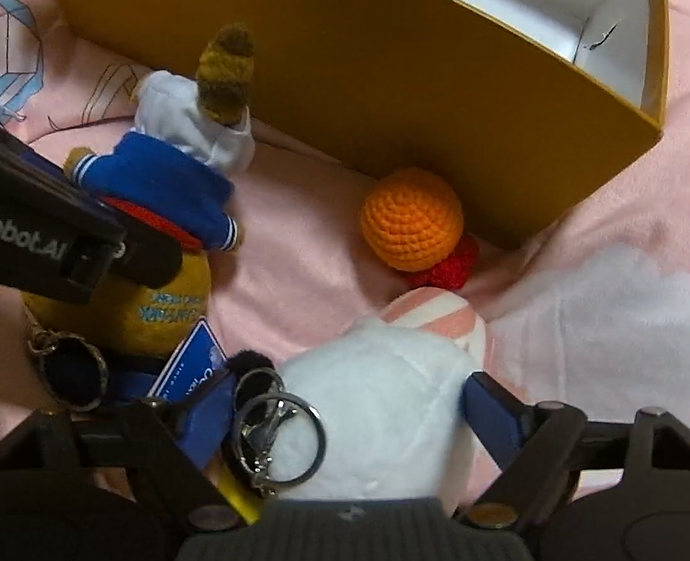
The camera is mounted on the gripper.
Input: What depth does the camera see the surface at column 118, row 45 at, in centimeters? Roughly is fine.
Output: 22 centimeters
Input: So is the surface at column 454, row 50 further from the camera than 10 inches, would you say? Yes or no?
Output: no
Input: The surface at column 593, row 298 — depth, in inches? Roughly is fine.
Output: 7 inches
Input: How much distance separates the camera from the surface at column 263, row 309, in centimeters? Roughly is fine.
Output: 21 centimeters
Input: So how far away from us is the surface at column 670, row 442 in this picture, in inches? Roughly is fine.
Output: 3 inches
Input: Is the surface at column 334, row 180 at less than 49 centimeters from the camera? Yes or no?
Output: yes
